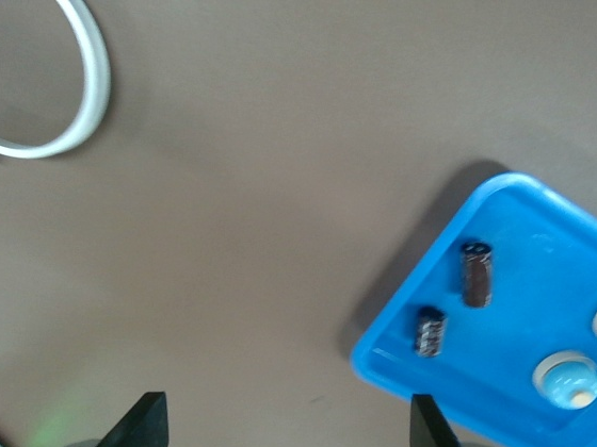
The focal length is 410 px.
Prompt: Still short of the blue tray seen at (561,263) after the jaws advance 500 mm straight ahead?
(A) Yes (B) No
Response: (B) No

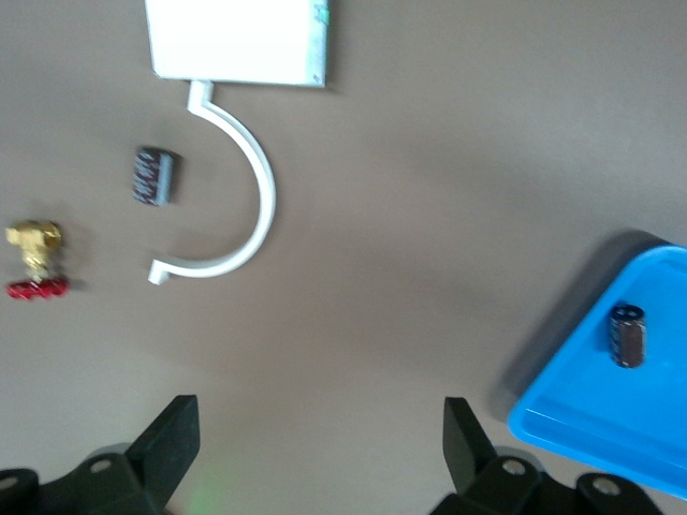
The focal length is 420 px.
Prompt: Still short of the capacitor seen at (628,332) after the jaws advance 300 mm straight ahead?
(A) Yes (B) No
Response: (B) No

